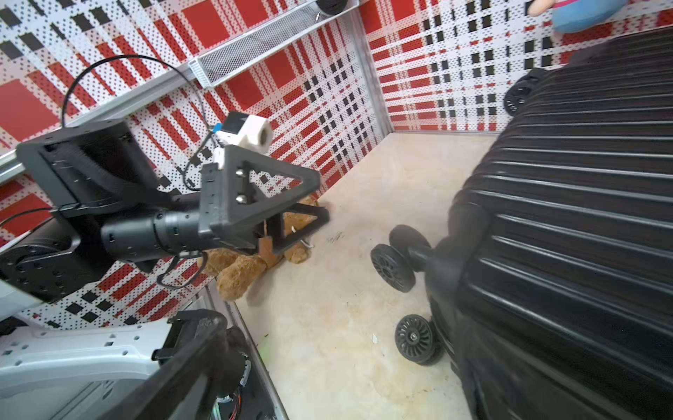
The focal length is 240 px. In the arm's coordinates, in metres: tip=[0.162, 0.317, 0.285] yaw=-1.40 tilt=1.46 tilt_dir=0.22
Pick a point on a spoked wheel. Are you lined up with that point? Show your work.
Spoked wheel: at (419, 346)
Spot straight below the gripper: (386, 407)
Gap right in the picture ~ 0.011 m
Gap up in the picture ~ 0.110 m
Picture right, in the arm's axes = (cos(yaw), sin(yaw)) = (cos(-1.40), sin(-1.40)) = (0.170, -0.985)
Picture up, in the arm's axes = (-sin(yaw), cos(yaw)) = (0.985, 0.170)
Move = gap right * picture right + gap up * picture up = 0.011 * (0.170, -0.985) + 0.110 * (0.985, 0.170) = (0.110, 0.008) m
Goal = tip + move = (0.162, 0.317) + (0.110, 0.008) = (0.272, 0.325) m
Distance to move = sqrt(0.110**2 + 0.008**2) = 0.110 m
Lined up (within 0.02 m)? 0.110 >= 0.02, so no
